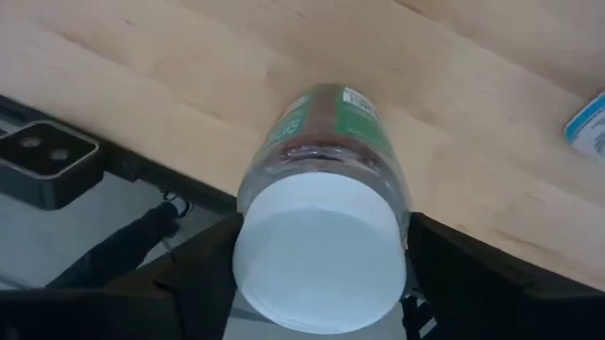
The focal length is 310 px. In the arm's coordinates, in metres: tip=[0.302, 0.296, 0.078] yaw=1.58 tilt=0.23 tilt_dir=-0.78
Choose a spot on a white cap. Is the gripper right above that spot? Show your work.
White cap: at (319, 263)
Going straight down, the gripper lands at: (329, 224)
Error right in the picture: about -0.001 m
Error up in the picture: about 0.008 m (measured in the arm's xy plane; from this camera angle, the point appears below the landing spot)
Picture right, in the arm's axes = (cos(yaw), sin(yaw)) = (cos(1.58), sin(1.58)) = (-0.009, 1.000)
Picture up, in the arm's axes = (-sin(yaw), cos(yaw)) = (-1.000, -0.009)
Move = error right * picture right + error up * picture up = -0.001 * (-0.009, 1.000) + 0.008 * (-1.000, -0.009) = (-0.008, -0.001) m
Goal = tip + move = (0.302, 0.296) + (-0.008, -0.001) = (0.294, 0.295) m
Distance to move = sqrt((-0.008)^2 + (-0.001)^2) = 0.008 m
Lined up (within 0.02 m)? 0.008 < 0.02, so yes
